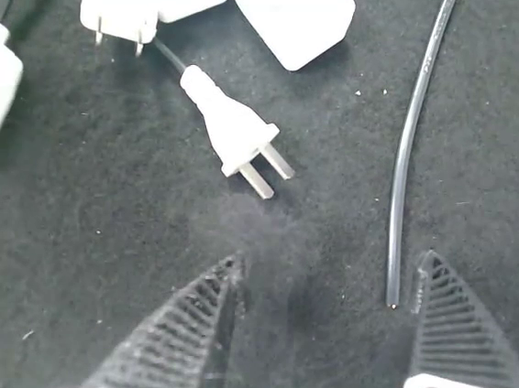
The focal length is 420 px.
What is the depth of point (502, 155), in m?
0.160
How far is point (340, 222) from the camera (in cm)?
15.6
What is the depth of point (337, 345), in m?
0.150
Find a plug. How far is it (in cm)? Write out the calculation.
Pixel: (239, 134)
Edges: (216, 152), (250, 108)
Apparent size = √((250 - 216)² + (152 - 108)²) = 56 px
Physical size ≈ 2.0 cm
Depth = focal length × physical size / apparent size = 420 × 2.0 / 56 = 15.0 cm
